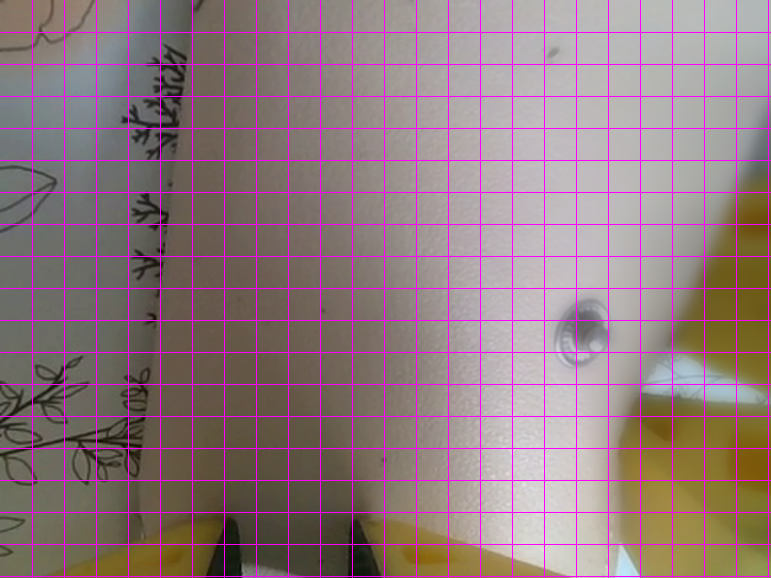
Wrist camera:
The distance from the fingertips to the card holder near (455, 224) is 4.8 cm.
